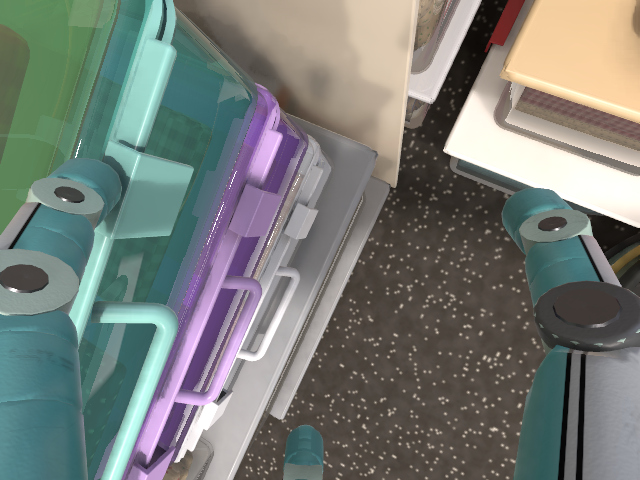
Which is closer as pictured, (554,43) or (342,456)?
(554,43)

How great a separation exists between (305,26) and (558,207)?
16.24 inches

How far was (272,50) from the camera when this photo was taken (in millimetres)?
517

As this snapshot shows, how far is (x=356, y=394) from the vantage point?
108.9 cm

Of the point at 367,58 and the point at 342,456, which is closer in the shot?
the point at 367,58

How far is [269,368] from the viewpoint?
0.439 m

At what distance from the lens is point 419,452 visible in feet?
3.438

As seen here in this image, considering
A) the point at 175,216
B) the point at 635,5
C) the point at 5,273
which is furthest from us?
the point at 635,5

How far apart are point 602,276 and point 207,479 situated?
0.556 metres

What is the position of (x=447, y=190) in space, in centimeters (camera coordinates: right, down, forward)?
(37.3, -14.5, 99.4)

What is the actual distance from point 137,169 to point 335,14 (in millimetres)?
342

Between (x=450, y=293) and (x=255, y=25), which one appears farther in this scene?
(x=450, y=293)

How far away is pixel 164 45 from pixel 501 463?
127.4cm

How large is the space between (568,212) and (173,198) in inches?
5.40

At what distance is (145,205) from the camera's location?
127mm

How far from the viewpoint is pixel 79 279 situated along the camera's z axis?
3.04 inches

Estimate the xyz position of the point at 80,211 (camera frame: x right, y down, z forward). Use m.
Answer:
(-0.061, -0.007, 0.087)

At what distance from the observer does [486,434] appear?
3.273 ft

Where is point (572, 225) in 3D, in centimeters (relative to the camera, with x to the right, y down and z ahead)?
(6.6, -0.4, 8.8)

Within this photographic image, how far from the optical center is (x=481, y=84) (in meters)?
0.638

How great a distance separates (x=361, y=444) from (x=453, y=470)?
0.920 ft

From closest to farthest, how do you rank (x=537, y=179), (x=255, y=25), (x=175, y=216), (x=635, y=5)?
(x=175, y=216)
(x=635, y=5)
(x=255, y=25)
(x=537, y=179)

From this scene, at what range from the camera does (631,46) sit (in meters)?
0.353
